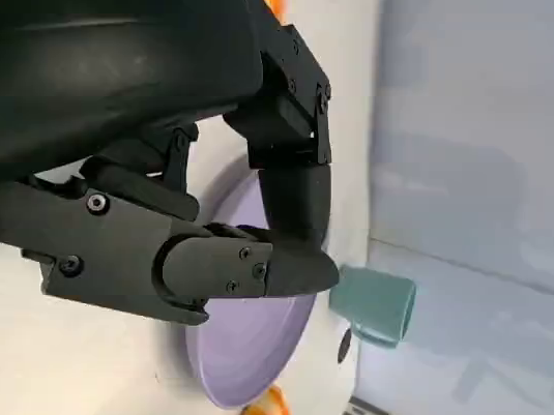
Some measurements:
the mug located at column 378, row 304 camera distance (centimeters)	51
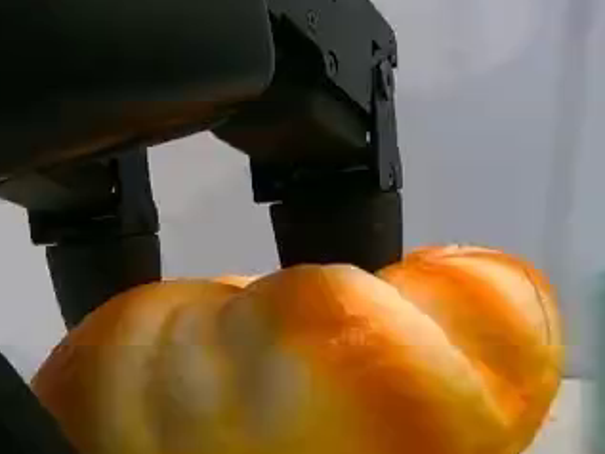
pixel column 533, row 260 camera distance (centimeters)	49
